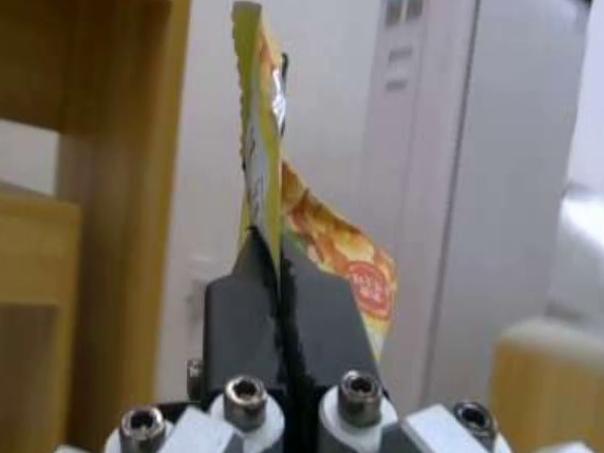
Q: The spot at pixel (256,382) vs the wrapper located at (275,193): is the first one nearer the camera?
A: Yes.
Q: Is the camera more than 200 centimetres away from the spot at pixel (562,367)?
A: No.
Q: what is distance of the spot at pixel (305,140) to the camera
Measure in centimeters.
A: About 163.0 centimetres.
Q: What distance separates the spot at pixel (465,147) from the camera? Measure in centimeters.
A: About 119.9 centimetres.
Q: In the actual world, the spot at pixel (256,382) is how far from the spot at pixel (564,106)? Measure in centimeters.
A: About 158.0 centimetres.
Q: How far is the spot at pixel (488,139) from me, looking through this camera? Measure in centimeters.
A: About 126.0 centimetres.
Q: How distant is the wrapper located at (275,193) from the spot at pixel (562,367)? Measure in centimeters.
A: About 92.2 centimetres.
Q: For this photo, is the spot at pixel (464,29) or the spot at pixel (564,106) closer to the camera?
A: The spot at pixel (464,29).
